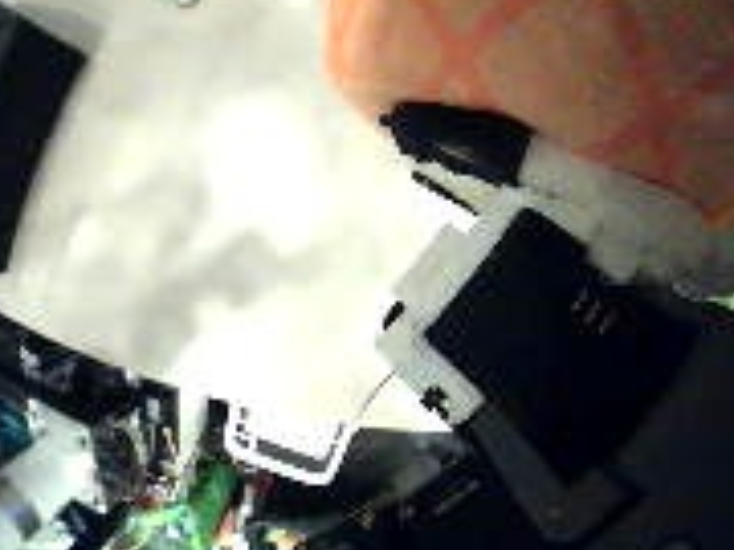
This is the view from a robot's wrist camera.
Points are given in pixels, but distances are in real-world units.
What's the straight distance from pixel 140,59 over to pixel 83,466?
about 60.1 cm
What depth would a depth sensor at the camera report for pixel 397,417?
about 38.8 cm
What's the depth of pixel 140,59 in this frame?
about 26.7 cm
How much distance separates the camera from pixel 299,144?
about 31.6 cm
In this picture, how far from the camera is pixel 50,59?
about 19.3 cm
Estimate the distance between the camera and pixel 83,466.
about 29.0 cm
